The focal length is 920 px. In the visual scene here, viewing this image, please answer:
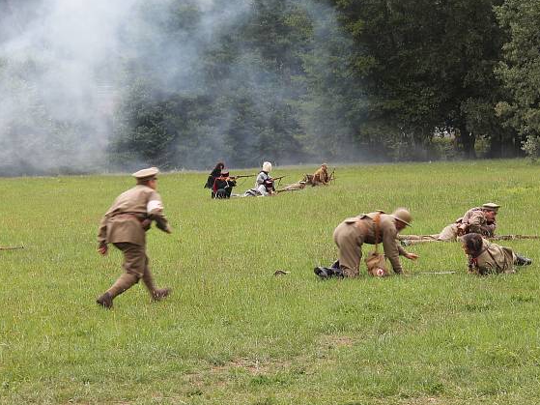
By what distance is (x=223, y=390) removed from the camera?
8418 mm

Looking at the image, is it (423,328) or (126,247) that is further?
(126,247)

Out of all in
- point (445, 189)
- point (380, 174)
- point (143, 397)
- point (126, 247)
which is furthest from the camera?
point (380, 174)

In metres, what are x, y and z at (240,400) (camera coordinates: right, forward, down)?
(-0.26, 8.08, 1.74)

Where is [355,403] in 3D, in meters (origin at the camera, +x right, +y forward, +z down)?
(0.73, 7.81, 1.72)

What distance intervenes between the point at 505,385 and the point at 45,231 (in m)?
16.1

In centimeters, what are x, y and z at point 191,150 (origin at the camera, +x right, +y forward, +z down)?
(-546, 6473, -364)

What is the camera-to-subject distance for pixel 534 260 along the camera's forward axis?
49.9 ft

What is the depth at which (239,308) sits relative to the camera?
1201cm

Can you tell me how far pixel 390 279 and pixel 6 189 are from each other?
93.9 ft

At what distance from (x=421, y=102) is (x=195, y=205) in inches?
1226

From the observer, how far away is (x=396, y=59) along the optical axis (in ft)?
194

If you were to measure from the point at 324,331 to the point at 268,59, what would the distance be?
5637 centimetres

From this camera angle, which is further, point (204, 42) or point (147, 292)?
point (204, 42)

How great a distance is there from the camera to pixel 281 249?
17.5m

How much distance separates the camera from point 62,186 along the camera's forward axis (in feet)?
135

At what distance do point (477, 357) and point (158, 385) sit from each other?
3162 mm

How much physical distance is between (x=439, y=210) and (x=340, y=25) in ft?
123

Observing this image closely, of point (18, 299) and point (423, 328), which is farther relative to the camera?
point (18, 299)

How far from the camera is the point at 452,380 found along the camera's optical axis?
8.48m

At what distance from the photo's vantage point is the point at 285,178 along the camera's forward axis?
4307 cm

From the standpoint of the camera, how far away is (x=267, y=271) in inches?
597

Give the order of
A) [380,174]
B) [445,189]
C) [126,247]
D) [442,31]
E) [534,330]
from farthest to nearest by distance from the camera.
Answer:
[442,31] → [380,174] → [445,189] → [126,247] → [534,330]
